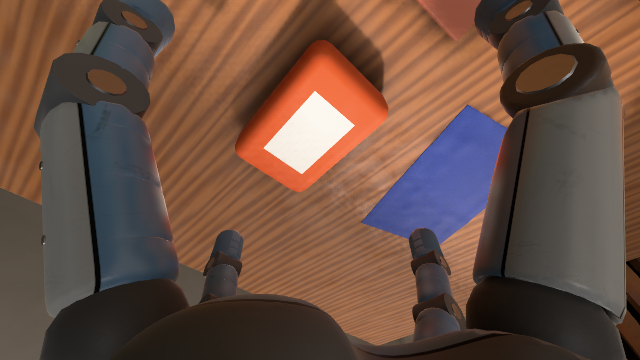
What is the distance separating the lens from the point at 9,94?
292mm

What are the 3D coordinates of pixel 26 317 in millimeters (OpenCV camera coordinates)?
(-947, 444, 866)

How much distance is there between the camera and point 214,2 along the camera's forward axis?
9.36 inches

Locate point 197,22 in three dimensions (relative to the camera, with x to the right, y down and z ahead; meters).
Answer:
(-0.113, -0.145, 0.248)

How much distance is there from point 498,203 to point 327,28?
242 mm

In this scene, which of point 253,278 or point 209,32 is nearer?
point 209,32

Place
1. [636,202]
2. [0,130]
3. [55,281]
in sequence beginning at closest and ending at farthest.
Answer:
1. [55,281]
2. [0,130]
3. [636,202]

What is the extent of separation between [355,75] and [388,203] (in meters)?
0.211

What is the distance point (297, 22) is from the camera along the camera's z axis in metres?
0.248

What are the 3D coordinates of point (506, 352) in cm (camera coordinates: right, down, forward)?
(2.8, 2.6, 4.0)

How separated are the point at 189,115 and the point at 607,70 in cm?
33.0

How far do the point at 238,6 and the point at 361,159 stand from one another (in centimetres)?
20.9

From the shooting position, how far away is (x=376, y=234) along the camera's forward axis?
1.449 feet

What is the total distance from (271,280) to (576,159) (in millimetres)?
541

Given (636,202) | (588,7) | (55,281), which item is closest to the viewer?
(55,281)

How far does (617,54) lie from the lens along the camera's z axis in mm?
264

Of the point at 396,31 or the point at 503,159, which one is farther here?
the point at 396,31

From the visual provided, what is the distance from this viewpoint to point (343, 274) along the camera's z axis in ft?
1.702

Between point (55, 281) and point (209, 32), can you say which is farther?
point (209, 32)

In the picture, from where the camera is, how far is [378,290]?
1.828 feet

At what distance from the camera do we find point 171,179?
368 mm

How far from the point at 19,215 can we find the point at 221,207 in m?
1.134

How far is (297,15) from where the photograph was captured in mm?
244
